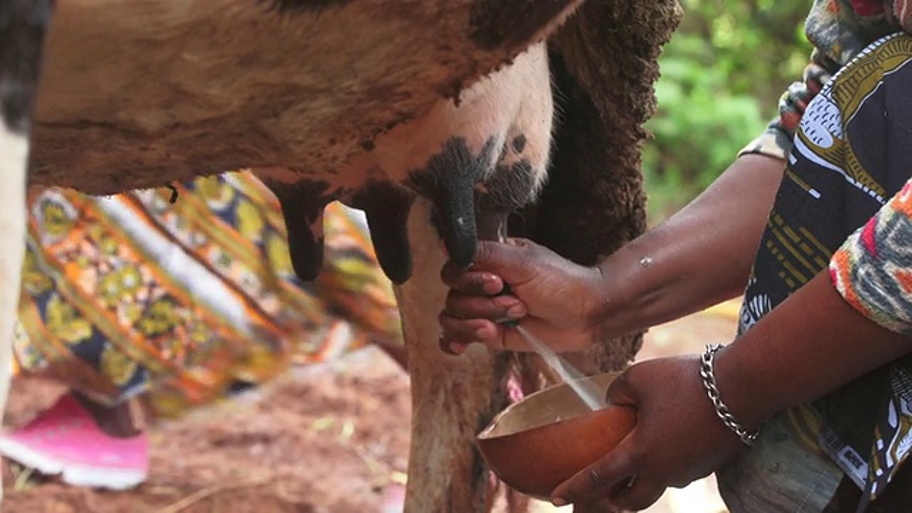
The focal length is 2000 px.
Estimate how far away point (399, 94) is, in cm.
113.9
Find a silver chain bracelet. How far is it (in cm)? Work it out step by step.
Location: (718, 399)
Edges: (703, 354), (747, 445)
Apparent size = sqrt((747 - 703)^2 + (445 - 354)^2) = 101 px
True size ≈ 6.3 cm
Distance from the camera = focal length * true size / apparent size = 2000 * 6.3 / 101 = 124.8 cm
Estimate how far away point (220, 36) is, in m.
1.069
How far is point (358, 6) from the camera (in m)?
1.069
